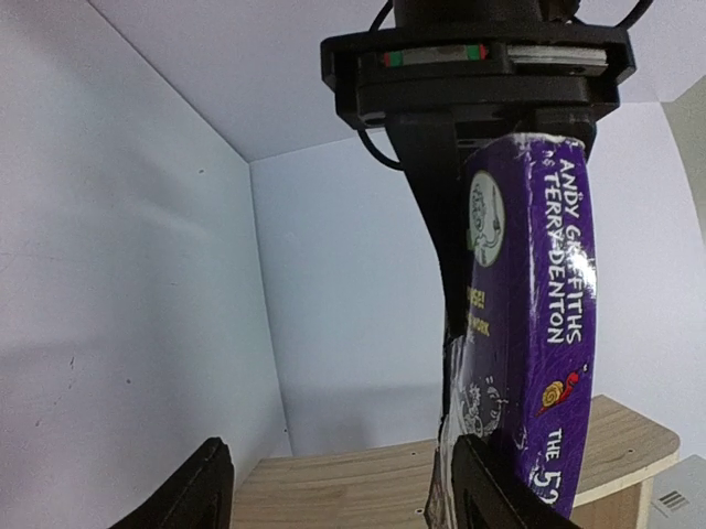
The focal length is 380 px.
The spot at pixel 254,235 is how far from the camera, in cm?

65.2 cm, roughly.

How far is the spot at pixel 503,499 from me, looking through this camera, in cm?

Roughly 6.1 cm.

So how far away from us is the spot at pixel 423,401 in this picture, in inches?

The depth is 24.0 in.

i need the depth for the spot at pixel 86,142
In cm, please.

25.2 cm from the camera.

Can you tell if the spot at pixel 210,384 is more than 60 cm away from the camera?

no

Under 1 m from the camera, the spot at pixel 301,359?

yes

